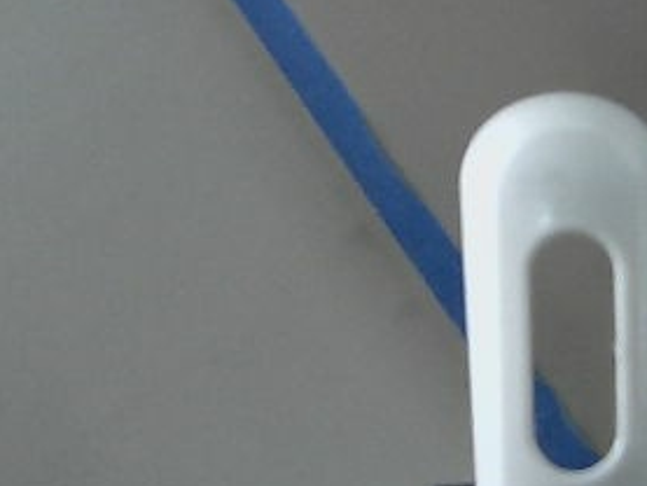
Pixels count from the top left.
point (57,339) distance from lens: 25.1 centimeters
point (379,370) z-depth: 23.7 centimeters
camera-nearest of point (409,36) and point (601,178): point (601,178)
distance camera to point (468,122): 24.0 centimeters
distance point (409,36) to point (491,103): 2.5 centimeters
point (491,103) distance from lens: 24.0 centimeters
